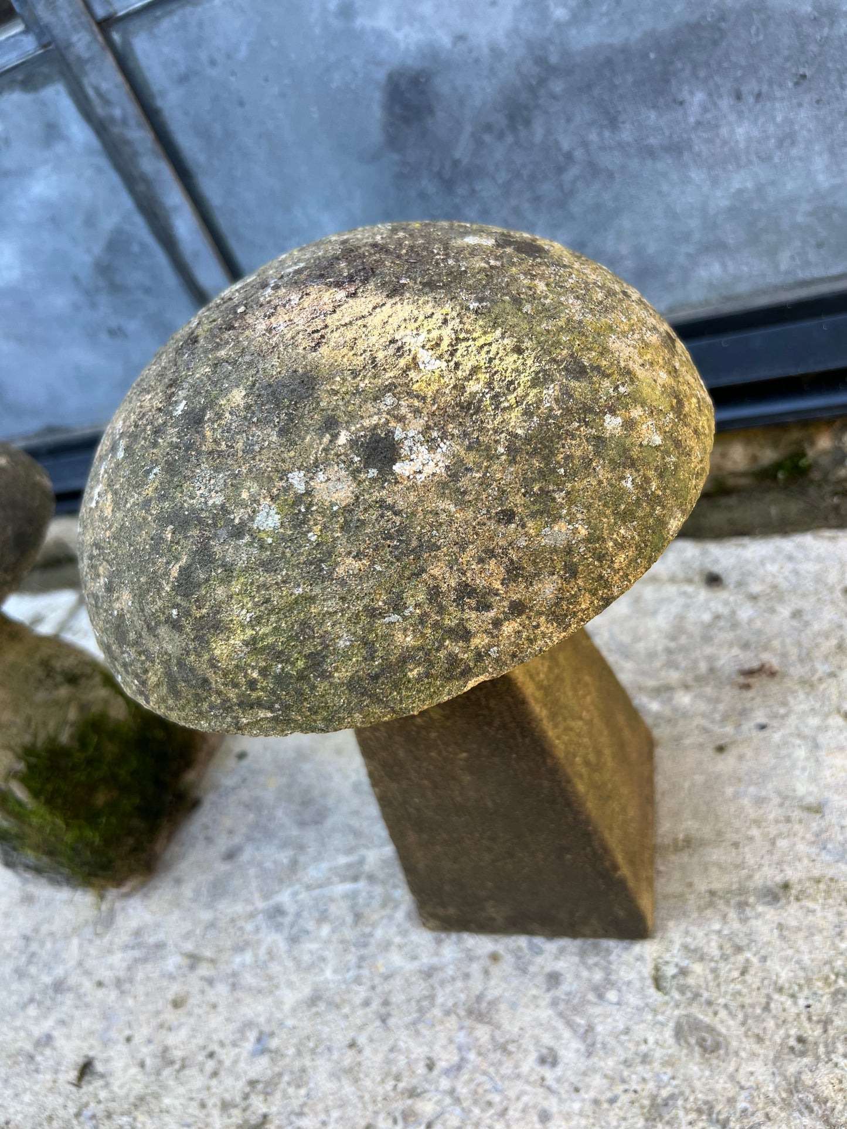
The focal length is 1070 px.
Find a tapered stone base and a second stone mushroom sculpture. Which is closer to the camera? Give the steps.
Tapered stone base: at (525, 801), depth ≈ 103.7 cm
Second stone mushroom sculpture: at (415, 550), depth ≈ 75.4 cm
Depths: 75.4 < 103.7
Answer: second stone mushroom sculpture
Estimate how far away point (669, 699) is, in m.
1.363
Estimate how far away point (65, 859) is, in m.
1.355
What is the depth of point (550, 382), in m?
0.781
